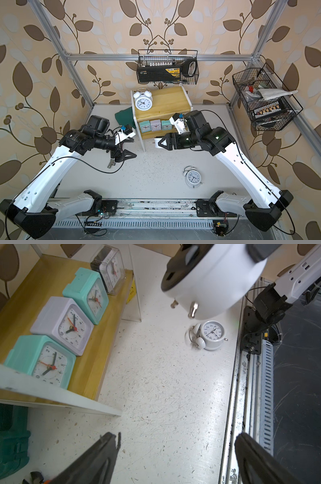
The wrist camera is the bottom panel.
| gripper move toward the teal clock near [40, 361] | 16.4 cm left, 1.6 cm up and 8.4 cm forward |
| the twin-bell clock near [213, 332] lateral side vs the fingertips | right |
| Image up/down needed from the gripper's centerline for the lilac clock near [65, 324] | up |
| end effector to the twin-bell clock near [213, 332] axial | 36.0 cm |
